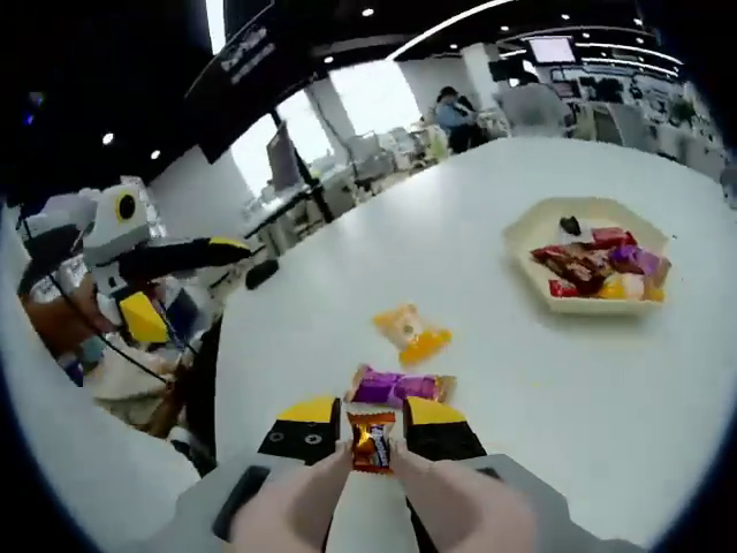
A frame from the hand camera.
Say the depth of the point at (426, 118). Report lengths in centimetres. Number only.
337
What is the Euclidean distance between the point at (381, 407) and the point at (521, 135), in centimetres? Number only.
195
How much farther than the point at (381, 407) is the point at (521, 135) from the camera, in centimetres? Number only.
111
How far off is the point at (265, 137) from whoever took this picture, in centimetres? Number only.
342
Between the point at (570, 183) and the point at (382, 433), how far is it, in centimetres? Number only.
50
